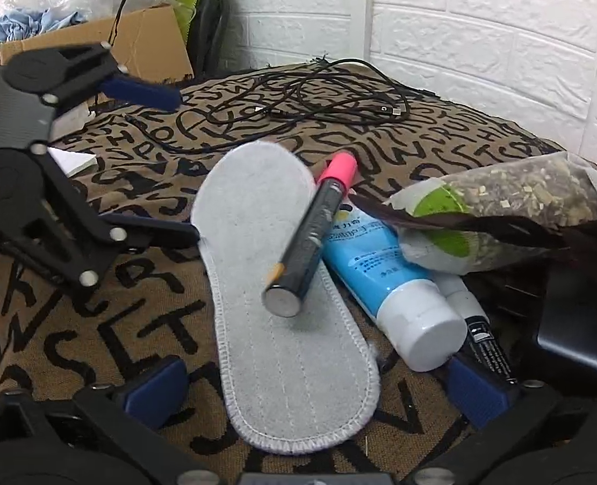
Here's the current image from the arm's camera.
- depth reading for the spot at (557, 77) (cm): 31.9
- depth reading for the spot at (173, 41) (cm): 60.0
- depth reading for the spot at (414, 133) (cm): 31.8
- depth reading for the spot at (551, 62) (cm): 31.7
- depth reading for the spot at (296, 363) (cm): 13.4
- depth reading for the spot at (369, 80) (cm): 46.5
- the spot at (345, 288) distance from lens (cm): 16.4
- 3D distance between the spot at (557, 77) and the spot at (296, 363) (cm): 38.5
